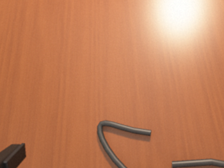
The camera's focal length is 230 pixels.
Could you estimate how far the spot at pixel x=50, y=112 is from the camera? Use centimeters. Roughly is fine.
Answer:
26
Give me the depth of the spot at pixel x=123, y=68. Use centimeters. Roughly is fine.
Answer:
26
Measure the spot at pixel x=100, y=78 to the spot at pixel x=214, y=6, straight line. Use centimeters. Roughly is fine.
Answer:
17
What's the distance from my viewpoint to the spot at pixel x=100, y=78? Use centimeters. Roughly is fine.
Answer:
27
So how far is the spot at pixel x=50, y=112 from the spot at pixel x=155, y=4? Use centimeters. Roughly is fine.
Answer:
18
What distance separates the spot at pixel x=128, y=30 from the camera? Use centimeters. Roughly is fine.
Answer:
28
